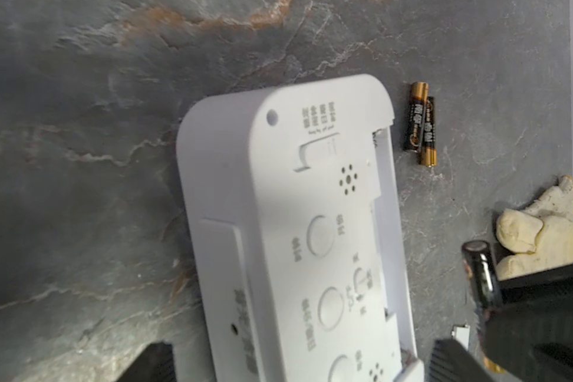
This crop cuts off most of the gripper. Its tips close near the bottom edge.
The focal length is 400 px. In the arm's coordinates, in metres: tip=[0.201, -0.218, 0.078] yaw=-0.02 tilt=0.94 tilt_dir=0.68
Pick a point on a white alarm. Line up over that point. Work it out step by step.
White alarm: pixel (287, 172)
Spot straight below the gripper: (164, 306)
Error right in the image ≈ 0.011 m
Error up in the image ≈ 0.043 m
Image right, in the arm's axes = (cos(yaw), sin(yaw)) = (cos(-0.02), sin(-0.02)) = (1.000, -0.020)
Image up, in the arm's axes = (-sin(yaw), cos(yaw)) = (0.020, 1.000)
Move = error right × image right + error up × image up = 0.011 × (1.000, -0.020) + 0.043 × (0.020, 1.000) = (0.012, 0.043) m
New position = tip + move = (0.201, -0.218) + (0.012, 0.043) = (0.213, -0.175) m
Length of the move = √(0.012² + 0.043²) = 0.045 m
Already lined up (within 0.02 m)? 0.045 ≥ 0.02, so no
